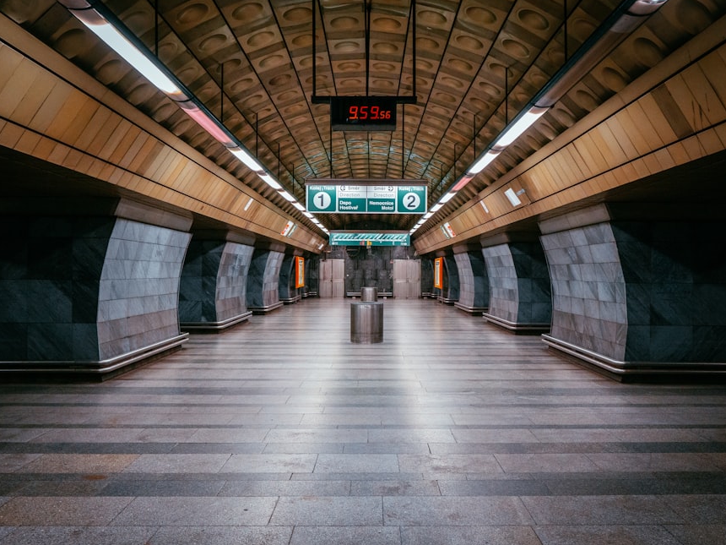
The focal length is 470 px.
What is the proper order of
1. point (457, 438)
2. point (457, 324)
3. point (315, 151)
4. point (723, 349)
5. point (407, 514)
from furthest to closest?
point (457, 324)
point (315, 151)
point (723, 349)
point (457, 438)
point (407, 514)

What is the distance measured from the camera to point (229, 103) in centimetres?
805

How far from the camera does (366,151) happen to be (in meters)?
14.6

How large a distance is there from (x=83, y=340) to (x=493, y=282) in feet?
41.0

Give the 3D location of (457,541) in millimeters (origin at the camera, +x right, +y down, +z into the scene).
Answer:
(601, 1715, 3003)

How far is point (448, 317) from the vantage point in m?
19.0

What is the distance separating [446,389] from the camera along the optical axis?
7.02m

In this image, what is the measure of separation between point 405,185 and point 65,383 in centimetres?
746

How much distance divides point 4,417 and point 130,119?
3.89 m

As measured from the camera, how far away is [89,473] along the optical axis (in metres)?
4.03

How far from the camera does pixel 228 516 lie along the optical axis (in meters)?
3.31

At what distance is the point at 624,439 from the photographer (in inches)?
192

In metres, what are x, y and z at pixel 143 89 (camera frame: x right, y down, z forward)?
(-2.70, -2.25, 5.80)

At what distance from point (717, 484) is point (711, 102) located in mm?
3193

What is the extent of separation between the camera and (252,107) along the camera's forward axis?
8.71 meters

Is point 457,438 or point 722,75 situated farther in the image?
point 457,438

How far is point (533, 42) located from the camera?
5996 millimetres

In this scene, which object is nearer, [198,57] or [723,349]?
[198,57]

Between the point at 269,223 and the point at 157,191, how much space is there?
8.14 meters

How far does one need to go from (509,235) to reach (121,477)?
11.6 meters

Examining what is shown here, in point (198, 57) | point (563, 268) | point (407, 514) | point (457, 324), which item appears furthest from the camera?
point (457, 324)

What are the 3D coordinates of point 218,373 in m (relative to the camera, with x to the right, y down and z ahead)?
(-2.52, 1.76, 8.18)

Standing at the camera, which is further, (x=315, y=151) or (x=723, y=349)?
(x=315, y=151)
